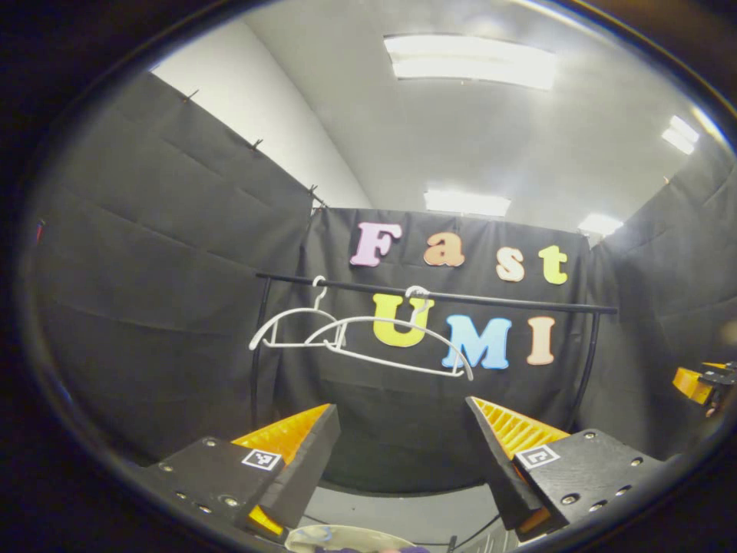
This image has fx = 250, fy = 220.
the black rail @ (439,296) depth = 0.54 m.
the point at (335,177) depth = 2.59 m.
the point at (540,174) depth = 2.22 m.
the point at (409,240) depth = 1.53 m.
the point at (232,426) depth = 0.88 m.
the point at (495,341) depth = 1.08 m.
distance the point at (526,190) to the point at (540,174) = 0.40 m.
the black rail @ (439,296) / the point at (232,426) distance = 1.24 m.
